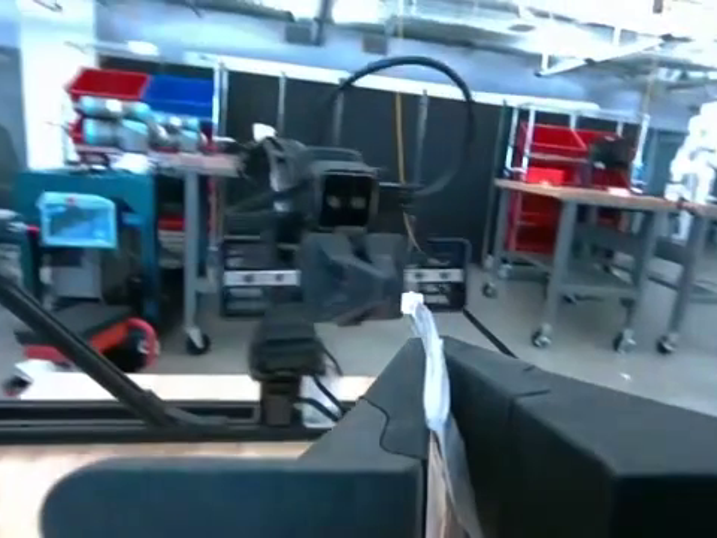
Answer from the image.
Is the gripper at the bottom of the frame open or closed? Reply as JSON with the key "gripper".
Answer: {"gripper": "closed"}
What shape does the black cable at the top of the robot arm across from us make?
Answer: It curves up and over in a rounded arch.
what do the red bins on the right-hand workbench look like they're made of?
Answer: Plastic
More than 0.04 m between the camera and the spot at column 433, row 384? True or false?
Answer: true
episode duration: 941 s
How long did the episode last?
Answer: 941 s
